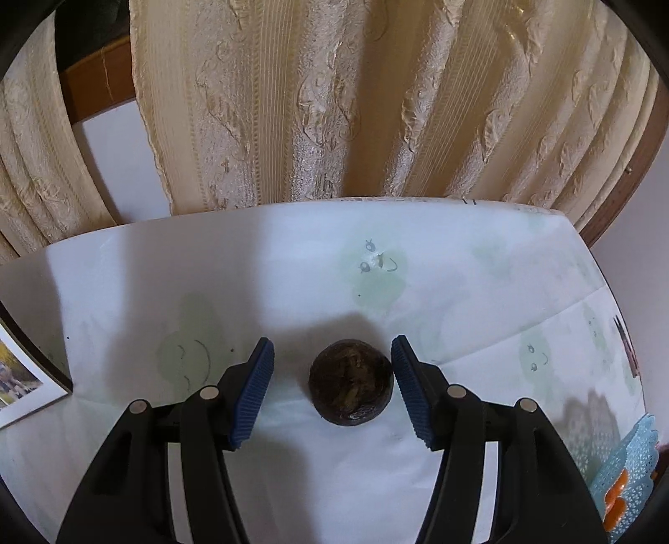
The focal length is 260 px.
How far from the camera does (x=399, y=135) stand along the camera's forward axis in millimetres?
304

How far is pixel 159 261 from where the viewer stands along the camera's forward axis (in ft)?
0.427

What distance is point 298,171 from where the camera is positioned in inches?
12.36

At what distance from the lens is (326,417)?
0.344 ft

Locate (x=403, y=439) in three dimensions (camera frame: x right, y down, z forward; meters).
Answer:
(0.036, 0.082, 0.107)

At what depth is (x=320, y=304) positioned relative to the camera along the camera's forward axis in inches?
5.63

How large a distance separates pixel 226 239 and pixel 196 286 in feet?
0.107

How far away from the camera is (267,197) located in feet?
1.324

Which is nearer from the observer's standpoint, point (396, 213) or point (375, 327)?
point (375, 327)

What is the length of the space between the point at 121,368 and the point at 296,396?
0.342ft

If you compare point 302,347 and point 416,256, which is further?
point 416,256

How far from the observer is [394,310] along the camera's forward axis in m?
0.147

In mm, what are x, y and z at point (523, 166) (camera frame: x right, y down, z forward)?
(445, -254, 430)

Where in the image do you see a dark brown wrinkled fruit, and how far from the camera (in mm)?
(351, 383), 101 mm

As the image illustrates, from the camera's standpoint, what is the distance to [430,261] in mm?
170

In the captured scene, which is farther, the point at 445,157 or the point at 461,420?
the point at 445,157

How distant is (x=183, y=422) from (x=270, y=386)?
5.8 centimetres

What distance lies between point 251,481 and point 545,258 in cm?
30.8
